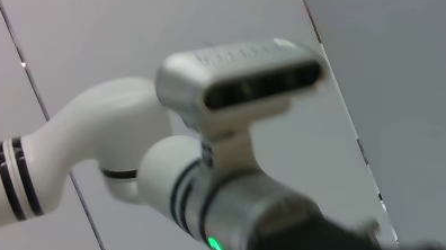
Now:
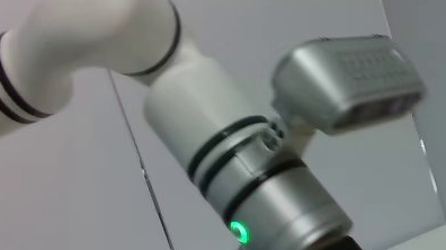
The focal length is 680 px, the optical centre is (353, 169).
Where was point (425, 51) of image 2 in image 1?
[374, 105]
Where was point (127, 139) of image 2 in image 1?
[82, 215]
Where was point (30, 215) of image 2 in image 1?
out of view
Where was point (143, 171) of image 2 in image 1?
out of view
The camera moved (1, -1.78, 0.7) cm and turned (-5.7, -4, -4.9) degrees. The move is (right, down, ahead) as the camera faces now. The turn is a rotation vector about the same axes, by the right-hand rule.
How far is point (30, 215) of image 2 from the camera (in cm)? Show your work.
In image 1: out of view, so can't triangulate
Depth by eye: about 83.9 cm
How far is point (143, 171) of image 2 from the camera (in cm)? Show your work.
In image 1: out of view, so can't triangulate
Depth by eye: about 89.3 cm
